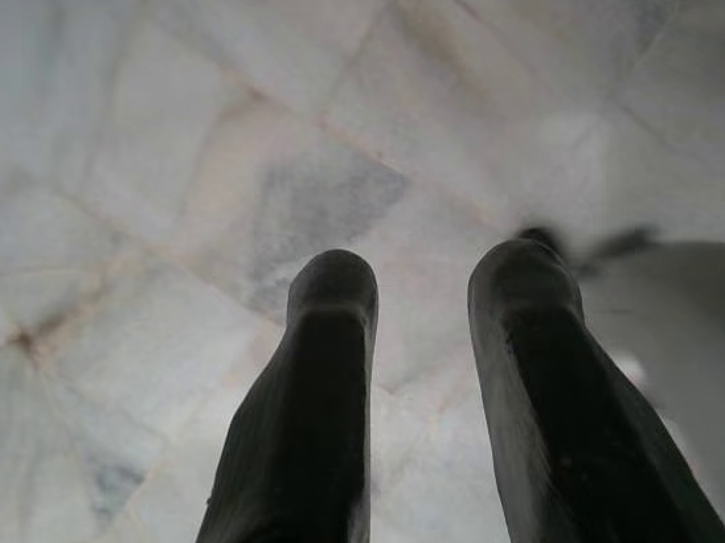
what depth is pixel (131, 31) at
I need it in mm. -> 663 millimetres
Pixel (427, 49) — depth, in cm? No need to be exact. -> 60 centimetres
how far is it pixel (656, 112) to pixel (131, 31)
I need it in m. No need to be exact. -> 0.62 metres
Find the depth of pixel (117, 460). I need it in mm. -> 753 millimetres
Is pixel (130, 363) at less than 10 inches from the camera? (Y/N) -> N
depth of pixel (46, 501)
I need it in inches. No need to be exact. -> 31 inches
